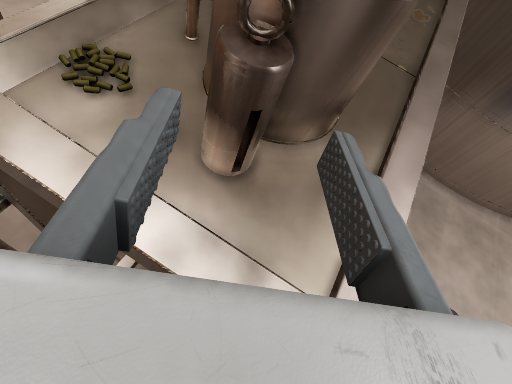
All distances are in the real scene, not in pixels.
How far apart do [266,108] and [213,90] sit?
0.119ft

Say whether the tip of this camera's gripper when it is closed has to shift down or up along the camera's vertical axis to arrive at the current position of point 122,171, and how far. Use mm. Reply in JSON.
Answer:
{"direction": "down", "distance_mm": 27}

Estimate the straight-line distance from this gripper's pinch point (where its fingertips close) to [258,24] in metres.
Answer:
0.08

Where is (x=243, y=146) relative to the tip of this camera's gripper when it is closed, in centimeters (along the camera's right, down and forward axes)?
(-1.0, -0.5, 9.4)

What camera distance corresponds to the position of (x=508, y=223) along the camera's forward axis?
163.3cm

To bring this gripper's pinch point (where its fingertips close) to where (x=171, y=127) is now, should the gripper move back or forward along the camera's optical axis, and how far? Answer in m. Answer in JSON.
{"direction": "back", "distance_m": 0.030}

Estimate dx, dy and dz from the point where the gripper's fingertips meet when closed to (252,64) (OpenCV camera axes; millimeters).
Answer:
(-2, -38, 17)

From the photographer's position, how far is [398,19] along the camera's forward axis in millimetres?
199

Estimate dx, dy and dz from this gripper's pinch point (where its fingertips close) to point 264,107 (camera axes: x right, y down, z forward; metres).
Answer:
(0.006, -0.022, 0.046)

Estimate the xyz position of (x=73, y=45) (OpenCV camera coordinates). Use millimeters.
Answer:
(-176, -141, 279)

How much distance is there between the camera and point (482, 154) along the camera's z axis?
142.8 cm

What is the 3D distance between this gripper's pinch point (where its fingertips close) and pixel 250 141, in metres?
0.08

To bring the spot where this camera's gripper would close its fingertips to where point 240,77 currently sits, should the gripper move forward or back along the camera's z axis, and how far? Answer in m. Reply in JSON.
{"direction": "forward", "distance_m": 0.023}

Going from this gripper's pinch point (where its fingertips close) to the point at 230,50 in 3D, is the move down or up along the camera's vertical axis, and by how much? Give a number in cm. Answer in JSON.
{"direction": "up", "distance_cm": 4.6}

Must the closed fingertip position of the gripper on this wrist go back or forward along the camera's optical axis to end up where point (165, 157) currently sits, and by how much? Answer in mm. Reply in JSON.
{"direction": "back", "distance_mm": 26}

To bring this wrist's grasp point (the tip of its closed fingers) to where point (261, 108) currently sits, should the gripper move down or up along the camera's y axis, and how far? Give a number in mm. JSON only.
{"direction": "up", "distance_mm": 22}

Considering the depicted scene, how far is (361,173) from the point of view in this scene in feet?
0.37

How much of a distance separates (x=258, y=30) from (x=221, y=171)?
117 mm

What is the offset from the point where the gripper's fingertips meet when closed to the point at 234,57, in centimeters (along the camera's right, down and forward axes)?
(-1.2, -4.1, 1.7)
